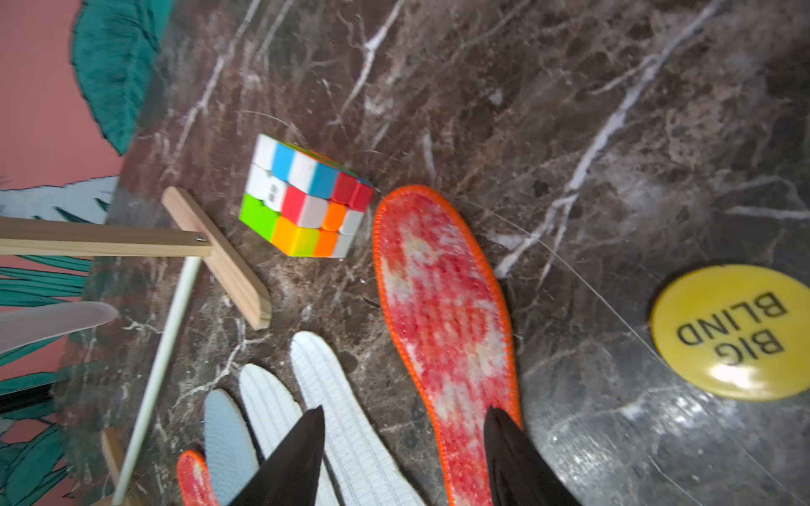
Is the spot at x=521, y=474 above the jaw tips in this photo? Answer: No.
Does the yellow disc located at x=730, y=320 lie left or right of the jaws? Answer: Right for the yellow disc located at x=730, y=320.
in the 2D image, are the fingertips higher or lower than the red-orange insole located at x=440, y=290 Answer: The fingertips are lower in the 2D image.
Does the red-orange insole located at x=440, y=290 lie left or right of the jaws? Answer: Right for the red-orange insole located at x=440, y=290.
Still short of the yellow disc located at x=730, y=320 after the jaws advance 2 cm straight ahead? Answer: Yes.
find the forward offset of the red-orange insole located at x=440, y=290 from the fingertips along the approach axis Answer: About 8.5 cm, forward only.
